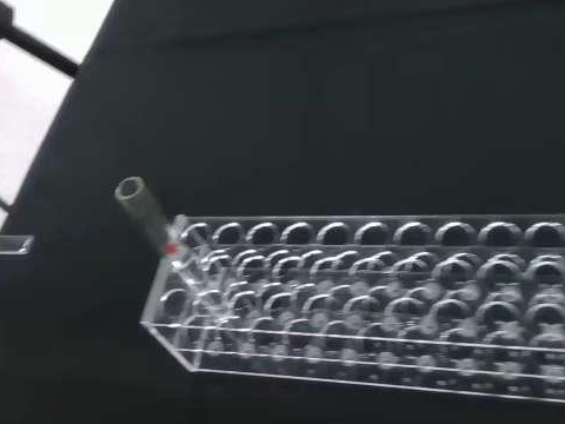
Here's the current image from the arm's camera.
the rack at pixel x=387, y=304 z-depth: 0.428 meters.
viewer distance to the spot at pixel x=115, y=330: 0.538 meters.
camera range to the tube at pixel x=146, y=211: 0.404 meters.
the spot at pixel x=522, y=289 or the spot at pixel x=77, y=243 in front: The spot at pixel x=522, y=289.
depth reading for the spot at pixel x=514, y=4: 0.607 meters.
